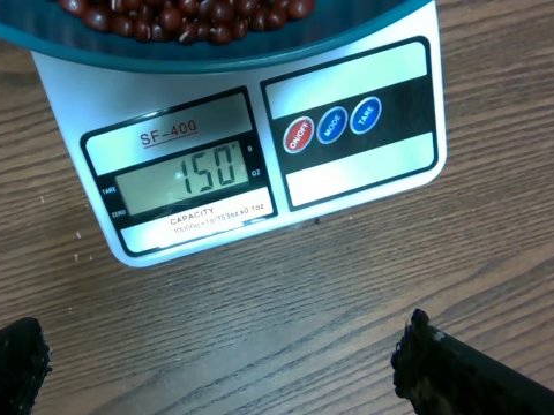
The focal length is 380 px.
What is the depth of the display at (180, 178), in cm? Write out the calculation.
Real size: about 5.2 cm
Edges: (122, 196), (243, 160)
Size in pixels = sqrt((243 - 122)^2 + (196 - 160)^2) = 126 px
Depth = focal length * real size / size in pixels = 380 * 5.2 / 126 = 15.7 cm
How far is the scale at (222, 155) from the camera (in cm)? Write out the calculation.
Real size: about 15.4 cm
Edges: (70, 155), (443, 114)
Size in pixels = sqrt((443 - 70)^2 + (155 - 114)^2) = 375 px
Depth = focal length * real size / size in pixels = 380 * 15.4 / 375 = 15.6 cm
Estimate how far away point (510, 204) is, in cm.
18.6
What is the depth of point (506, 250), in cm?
19.2
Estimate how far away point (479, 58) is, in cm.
17.0
